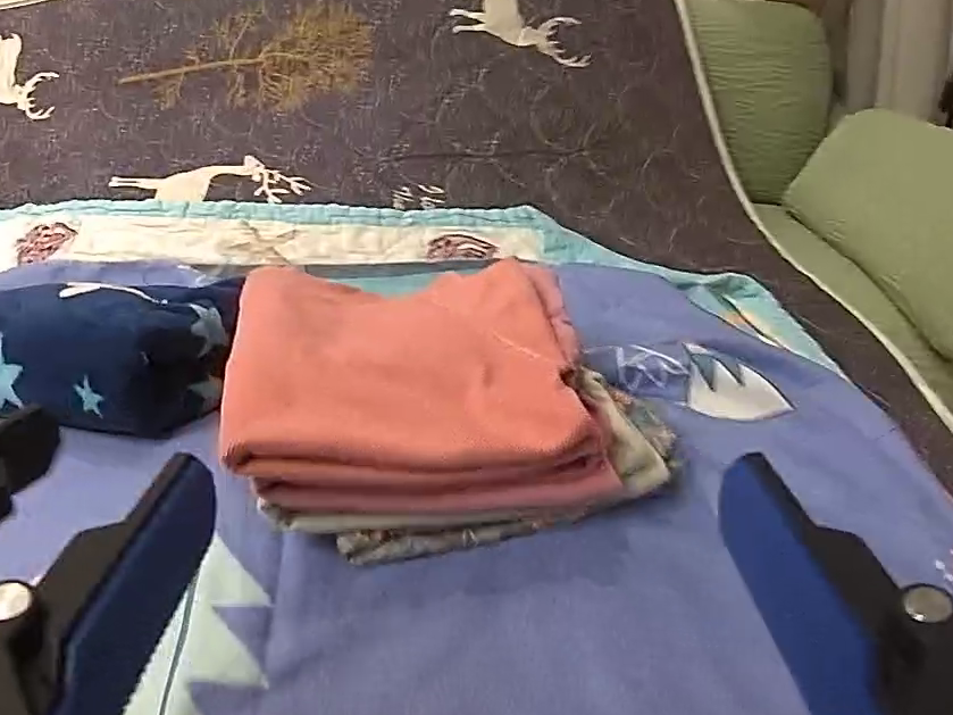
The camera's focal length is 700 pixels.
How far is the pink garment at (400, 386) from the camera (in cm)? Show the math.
Physical size ≈ 18.2 cm
Edge pixels: (224, 386), (571, 386)
Apparent size = 571 - 224 = 347 px
Distance = focal length * physical size / apparent size = 700 * 18.2 / 347 = 36.7 cm
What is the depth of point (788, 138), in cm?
122.1
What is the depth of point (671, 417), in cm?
47.9
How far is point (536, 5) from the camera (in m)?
1.19
